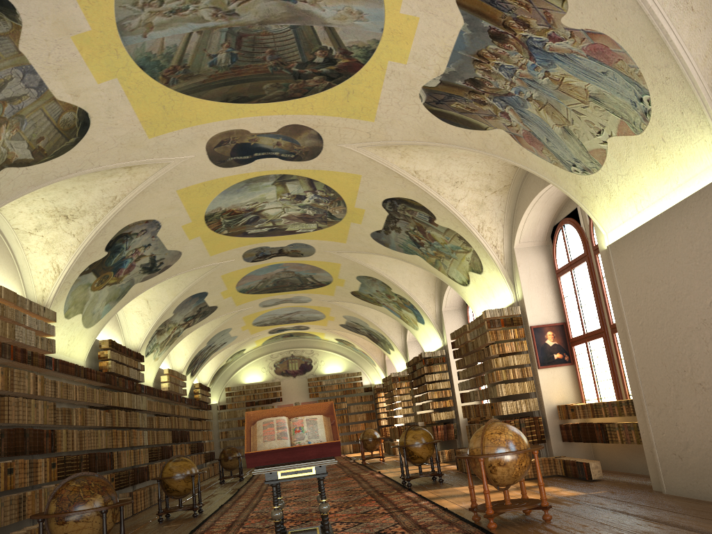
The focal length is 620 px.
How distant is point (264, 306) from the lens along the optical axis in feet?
93.2

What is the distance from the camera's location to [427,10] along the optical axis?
863 cm

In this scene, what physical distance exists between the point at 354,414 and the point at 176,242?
2367 cm

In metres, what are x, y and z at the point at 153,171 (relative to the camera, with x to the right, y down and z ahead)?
(-4.17, -2.22, 12.67)

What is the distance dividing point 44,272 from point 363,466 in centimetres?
1465

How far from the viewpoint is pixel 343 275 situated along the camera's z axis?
23.4m

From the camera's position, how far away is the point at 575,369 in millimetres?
14218

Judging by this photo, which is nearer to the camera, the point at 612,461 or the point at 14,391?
the point at 14,391

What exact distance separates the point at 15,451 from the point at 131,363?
8439 millimetres

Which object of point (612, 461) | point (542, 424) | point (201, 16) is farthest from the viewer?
point (542, 424)

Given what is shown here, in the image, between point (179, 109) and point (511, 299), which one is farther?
point (511, 299)

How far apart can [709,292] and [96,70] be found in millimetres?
9069

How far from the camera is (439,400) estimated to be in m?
23.9

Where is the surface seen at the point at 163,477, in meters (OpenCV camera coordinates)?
(-4.53, 4.65, 14.46)

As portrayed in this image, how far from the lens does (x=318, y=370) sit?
39.2m

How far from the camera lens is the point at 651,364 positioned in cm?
944

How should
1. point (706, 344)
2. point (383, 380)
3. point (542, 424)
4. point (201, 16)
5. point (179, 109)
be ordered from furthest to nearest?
point (383, 380) > point (542, 424) > point (179, 109) > point (201, 16) > point (706, 344)

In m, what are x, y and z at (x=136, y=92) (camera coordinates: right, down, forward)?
(-3.55, -3.02, 9.98)

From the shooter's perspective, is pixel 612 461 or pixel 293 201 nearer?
pixel 612 461

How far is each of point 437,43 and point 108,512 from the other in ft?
26.5

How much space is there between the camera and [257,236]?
18.6 metres

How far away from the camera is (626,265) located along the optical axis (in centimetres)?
983

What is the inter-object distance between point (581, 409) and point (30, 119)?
37.2 feet
